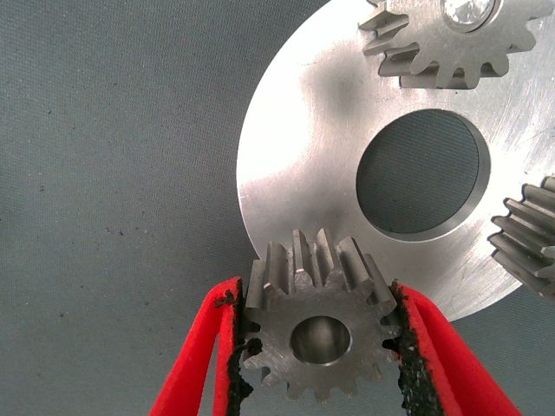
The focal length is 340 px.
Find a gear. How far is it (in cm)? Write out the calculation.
Position in the image: (318, 328)
Edge pixels: (245, 314), (393, 316)
Apparent size = sqrt((393 - 245)^2 + (316 - 314)^2) = 148 px
Real size ≈ 3.6 cm
Distance = focal length * real size / apparent size = 340 * 3.6 / 148 = 8.3 cm
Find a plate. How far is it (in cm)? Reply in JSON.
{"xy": [285, 165], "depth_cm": 12.4}
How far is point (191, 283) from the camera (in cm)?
14.7
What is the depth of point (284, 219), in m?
0.13
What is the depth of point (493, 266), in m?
0.14
